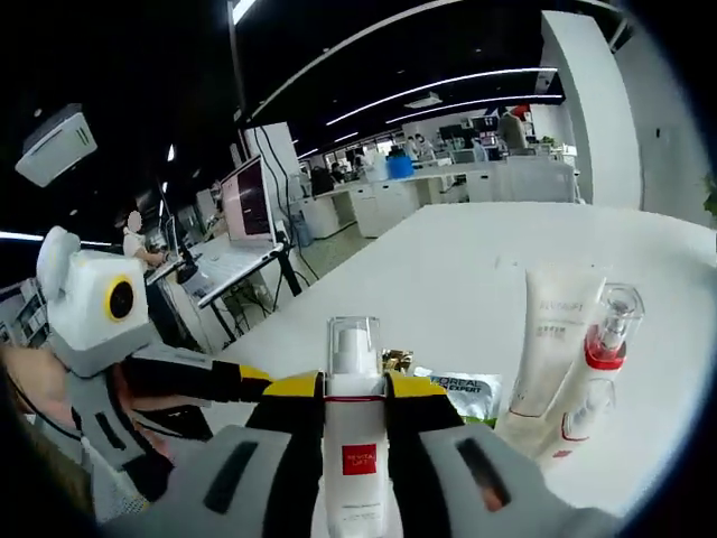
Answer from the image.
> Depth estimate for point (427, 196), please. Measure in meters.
Seen from the camera, point (427, 196) lies at a depth of 2.850 m.
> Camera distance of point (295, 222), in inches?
In this image, the depth of point (295, 222) is roughly 151.1 in.
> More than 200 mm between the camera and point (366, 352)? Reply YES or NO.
NO
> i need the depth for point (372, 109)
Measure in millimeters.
From where the picture was taken, point (372, 109) is about 4360 mm away.
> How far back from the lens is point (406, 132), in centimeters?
Point (406, 132) is at a depth of 470.6 cm.
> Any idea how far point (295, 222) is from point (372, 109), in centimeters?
Measured point to point, point (295, 222) and point (372, 109) are 311.7 cm apart.
